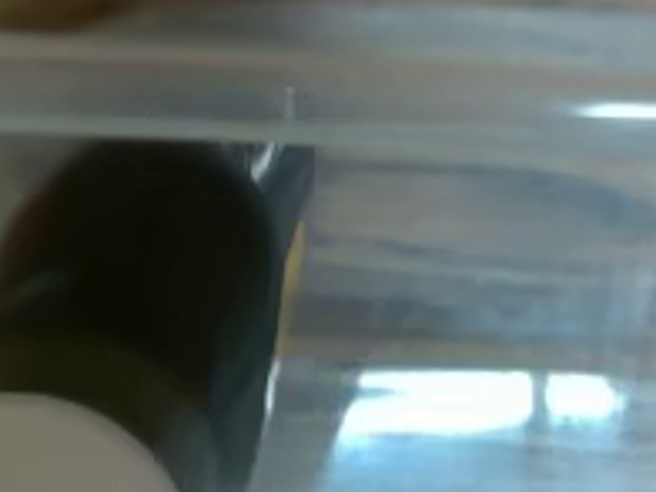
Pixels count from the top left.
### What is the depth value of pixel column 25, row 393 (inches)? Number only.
3.5

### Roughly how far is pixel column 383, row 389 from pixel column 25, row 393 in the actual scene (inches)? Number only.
4.3

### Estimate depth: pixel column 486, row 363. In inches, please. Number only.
7.5

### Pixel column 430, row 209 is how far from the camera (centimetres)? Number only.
18.1

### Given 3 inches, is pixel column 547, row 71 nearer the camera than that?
no

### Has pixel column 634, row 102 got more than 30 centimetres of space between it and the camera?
no

